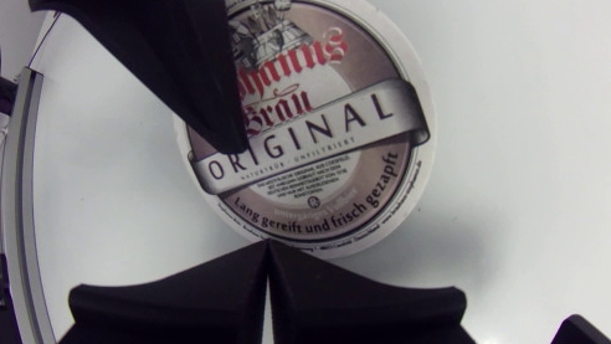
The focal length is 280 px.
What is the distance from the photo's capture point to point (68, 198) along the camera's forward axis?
0.557 ft

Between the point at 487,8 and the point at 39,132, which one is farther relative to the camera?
the point at 39,132

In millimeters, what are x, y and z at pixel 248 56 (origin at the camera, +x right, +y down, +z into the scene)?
(-18, -38, 85)

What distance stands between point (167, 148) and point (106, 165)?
6.2 centimetres

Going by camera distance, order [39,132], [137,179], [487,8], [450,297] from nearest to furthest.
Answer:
[450,297]
[487,8]
[137,179]
[39,132]

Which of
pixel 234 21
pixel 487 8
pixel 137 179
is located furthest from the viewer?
pixel 137 179

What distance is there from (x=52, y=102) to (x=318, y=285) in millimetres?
349

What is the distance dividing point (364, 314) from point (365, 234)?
0.05m

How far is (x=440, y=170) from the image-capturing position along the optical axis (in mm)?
103

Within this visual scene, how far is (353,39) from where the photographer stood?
0.244 ft

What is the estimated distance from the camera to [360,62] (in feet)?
0.25

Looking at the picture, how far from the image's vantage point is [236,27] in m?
0.08

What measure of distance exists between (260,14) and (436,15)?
9.4cm

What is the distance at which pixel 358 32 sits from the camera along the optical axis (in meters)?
0.07

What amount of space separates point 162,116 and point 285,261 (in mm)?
117

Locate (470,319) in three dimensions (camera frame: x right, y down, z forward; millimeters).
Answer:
(67, 57, 87)

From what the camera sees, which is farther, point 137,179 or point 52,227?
point 52,227

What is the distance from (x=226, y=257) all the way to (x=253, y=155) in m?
0.04

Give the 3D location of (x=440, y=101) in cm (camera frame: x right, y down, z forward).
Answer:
(5.8, -3.0, 10.8)

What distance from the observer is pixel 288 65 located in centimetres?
8.2

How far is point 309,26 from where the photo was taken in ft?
0.25

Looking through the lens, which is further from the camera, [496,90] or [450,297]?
[496,90]

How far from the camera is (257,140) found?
0.10m
